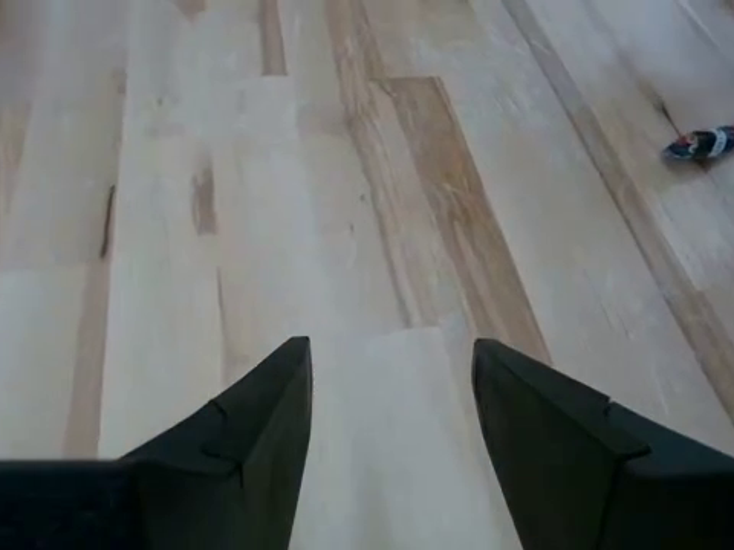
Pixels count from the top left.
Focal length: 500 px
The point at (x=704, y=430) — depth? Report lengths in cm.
20.4
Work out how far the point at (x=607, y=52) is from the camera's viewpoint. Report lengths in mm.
337
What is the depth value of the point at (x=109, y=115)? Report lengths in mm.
245
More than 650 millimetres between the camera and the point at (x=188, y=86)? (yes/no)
No.
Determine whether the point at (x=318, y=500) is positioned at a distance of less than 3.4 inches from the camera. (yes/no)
No.
